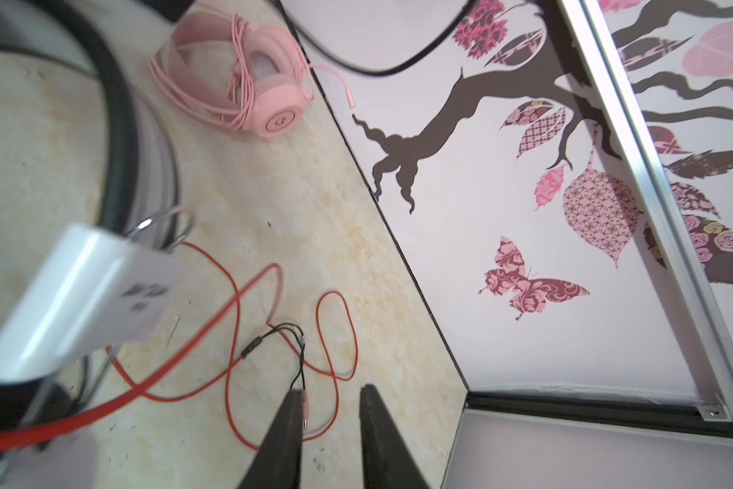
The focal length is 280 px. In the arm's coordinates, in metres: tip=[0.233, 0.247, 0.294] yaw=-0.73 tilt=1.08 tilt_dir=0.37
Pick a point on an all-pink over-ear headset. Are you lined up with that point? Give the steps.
All-pink over-ear headset: at (264, 104)
Going straight down, the gripper lands at: (145, 388)
Error right in the picture ~ 0.053 m
Error up in the picture ~ 0.343 m
Picture right, in the arm's axes = (cos(yaw), sin(yaw)) = (cos(-0.73), sin(-0.73)) = (0.745, -0.667)
Picture up, in the arm's axes = (-sin(yaw), cos(yaw)) = (0.667, 0.745)
Move = error right * picture right + error up * picture up = 0.053 * (0.745, -0.667) + 0.343 * (0.667, 0.745) = (0.268, 0.220) m
Goal = tip + move = (0.233, 0.247) + (0.268, 0.220) = (0.501, 0.467) m
Distance to move = sqrt(0.268**2 + 0.220**2) = 0.347 m
Lined up (within 0.02 m)? 0.347 >= 0.02, so no
